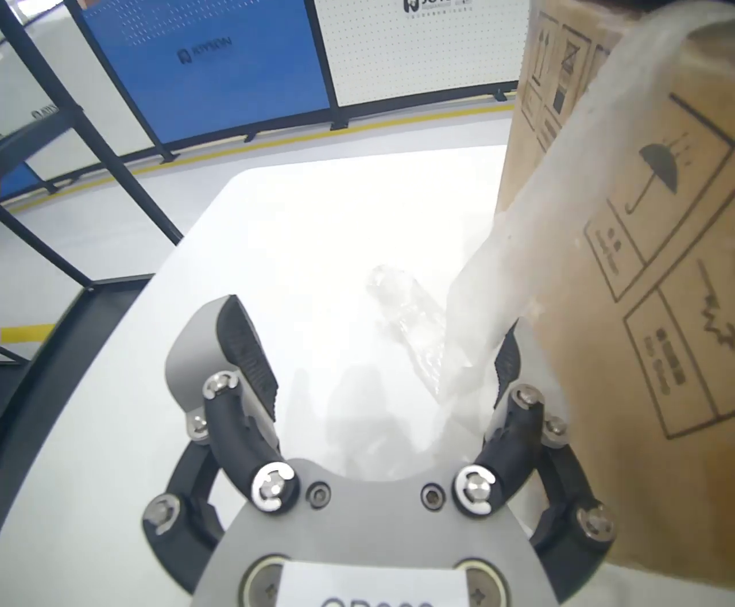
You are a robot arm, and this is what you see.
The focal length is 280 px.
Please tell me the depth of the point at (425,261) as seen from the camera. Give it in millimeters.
About 244 millimeters from the camera.

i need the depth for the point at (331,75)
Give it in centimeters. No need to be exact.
Looks like 179 centimeters.

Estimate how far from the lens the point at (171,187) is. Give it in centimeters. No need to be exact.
Maybe 188 centimeters.

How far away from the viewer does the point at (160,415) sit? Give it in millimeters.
194 millimeters or so.

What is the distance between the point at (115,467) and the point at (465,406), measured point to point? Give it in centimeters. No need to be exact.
Roughly 24 centimeters.

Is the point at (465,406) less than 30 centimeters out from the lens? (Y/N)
Y.

